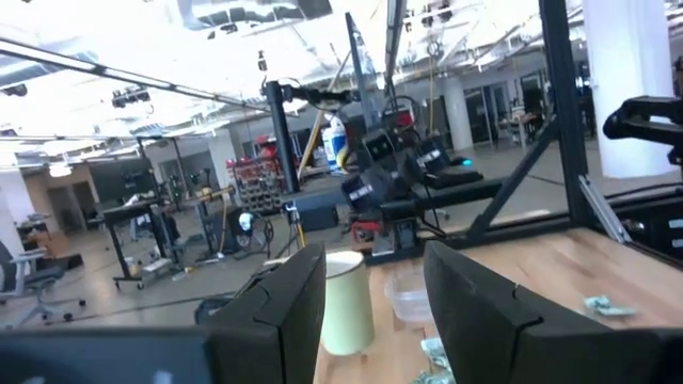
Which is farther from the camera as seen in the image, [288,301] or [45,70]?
[45,70]

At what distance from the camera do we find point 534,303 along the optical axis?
0.07 meters

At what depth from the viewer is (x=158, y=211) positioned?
3.62 metres

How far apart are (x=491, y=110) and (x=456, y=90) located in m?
0.49

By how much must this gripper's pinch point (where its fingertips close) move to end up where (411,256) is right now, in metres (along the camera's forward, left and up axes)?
(0.595, -0.126, -0.106)

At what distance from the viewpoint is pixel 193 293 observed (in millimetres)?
2745

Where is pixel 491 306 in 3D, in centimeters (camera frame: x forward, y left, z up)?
(6.7, -2.8, -2.2)

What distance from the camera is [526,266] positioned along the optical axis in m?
0.56

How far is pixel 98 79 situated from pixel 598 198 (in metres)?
5.08

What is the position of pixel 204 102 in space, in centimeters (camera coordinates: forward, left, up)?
(435.6, 177.5, 116.7)

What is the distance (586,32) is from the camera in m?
3.20

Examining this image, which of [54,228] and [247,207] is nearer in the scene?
[247,207]

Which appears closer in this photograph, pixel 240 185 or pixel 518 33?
pixel 240 185

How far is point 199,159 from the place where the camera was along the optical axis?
177.48 inches

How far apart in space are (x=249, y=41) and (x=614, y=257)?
14.646ft

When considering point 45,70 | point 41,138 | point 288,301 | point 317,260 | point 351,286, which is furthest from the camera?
point 41,138

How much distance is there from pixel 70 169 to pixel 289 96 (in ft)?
14.77

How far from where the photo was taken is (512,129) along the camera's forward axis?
4058 millimetres

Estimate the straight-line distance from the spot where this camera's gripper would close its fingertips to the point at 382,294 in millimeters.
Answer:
489

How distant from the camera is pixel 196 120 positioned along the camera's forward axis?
440.4 centimetres

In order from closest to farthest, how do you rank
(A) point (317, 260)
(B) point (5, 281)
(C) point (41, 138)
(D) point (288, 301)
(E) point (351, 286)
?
1. (D) point (288, 301)
2. (A) point (317, 260)
3. (E) point (351, 286)
4. (B) point (5, 281)
5. (C) point (41, 138)

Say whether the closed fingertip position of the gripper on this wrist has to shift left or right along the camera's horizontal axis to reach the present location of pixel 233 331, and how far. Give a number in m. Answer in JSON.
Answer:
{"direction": "left", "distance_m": 0.023}

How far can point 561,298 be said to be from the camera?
1.451 feet

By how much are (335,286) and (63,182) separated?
208.72 inches

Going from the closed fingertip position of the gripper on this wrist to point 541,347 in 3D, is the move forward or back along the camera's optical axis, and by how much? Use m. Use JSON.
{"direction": "back", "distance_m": 0.057}

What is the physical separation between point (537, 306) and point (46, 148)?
561.4cm

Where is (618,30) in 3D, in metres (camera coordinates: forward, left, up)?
(2.949, -2.362, 1.421)
